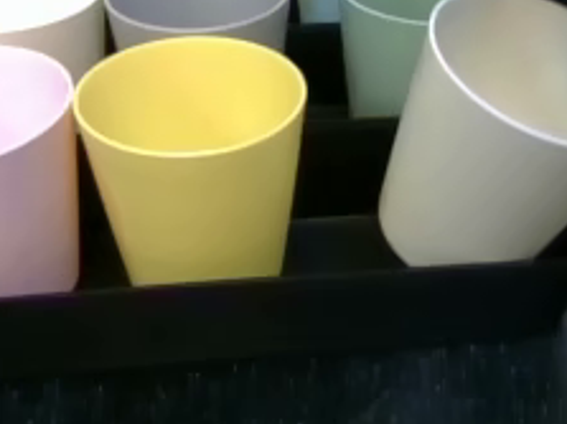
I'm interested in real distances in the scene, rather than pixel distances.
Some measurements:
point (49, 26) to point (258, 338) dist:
0.145m
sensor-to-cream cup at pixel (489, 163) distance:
0.249m
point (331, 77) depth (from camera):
0.414m
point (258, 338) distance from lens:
0.294m
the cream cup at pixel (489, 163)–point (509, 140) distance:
0.013m
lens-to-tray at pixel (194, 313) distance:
0.283m
